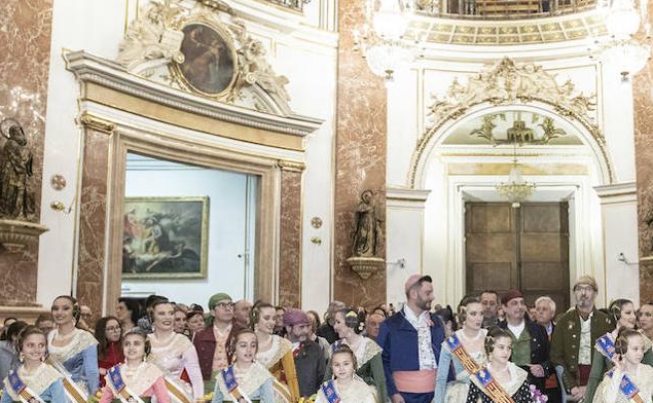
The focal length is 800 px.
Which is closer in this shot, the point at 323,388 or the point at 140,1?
the point at 323,388

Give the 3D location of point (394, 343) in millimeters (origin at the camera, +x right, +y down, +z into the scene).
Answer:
(480, 1003, 5571)

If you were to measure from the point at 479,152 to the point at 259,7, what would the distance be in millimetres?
5819

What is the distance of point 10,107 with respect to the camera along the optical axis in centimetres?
934

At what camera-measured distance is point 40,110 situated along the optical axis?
380 inches

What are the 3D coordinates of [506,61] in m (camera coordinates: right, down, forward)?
(2.88, -2.25, 12.65)

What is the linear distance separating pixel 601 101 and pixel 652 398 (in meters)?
8.78

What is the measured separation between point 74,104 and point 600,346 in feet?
24.3

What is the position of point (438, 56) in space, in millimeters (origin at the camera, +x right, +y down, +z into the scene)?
(1823, -2342, 12916)

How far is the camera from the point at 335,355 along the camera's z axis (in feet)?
15.5

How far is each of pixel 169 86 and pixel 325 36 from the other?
272 cm

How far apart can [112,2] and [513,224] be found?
8354mm

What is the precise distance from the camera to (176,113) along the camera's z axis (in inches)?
433

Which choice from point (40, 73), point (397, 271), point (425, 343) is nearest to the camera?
point (425, 343)

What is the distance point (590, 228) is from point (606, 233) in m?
3.22

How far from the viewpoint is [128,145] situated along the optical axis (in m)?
10.6

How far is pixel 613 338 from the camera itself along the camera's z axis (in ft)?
15.1

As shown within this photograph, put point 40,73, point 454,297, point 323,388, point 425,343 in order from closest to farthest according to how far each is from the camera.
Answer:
point 323,388 < point 425,343 < point 40,73 < point 454,297

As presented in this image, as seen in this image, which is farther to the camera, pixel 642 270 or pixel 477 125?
pixel 477 125

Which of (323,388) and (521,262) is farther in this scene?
(521,262)

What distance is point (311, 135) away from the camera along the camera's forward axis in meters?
12.1

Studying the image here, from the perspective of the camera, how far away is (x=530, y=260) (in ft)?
49.5

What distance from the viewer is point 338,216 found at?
12.0 m
